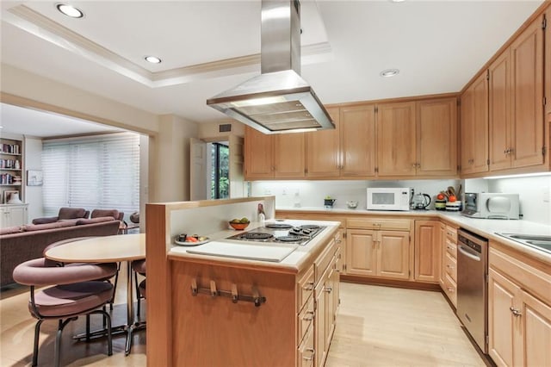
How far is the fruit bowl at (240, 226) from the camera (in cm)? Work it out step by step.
Edge pixels: (228, 224), (249, 224)
Physical span ≈ 16.5 cm
Apparent span = 249 − 228 = 21 px
Focal length ≈ 270 px
Depth = focal length × physical span ÷ apparent span = 270 × 16.5 ÷ 21 = 212.1 cm
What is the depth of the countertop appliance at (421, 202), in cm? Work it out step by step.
Edge pixels: (411, 201), (431, 201)
Physical span ≈ 28.6 cm
Apparent span = 431 − 411 = 20 px
Depth = focal length × physical span ÷ apparent span = 270 × 28.6 ÷ 20 = 386.1 cm
